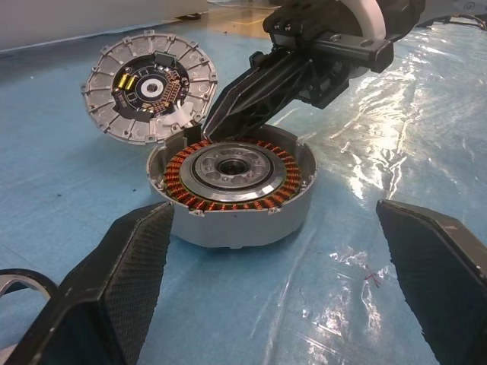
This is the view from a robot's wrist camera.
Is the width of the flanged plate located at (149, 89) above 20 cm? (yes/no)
No.
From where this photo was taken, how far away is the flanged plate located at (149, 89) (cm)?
About 20.9 cm.
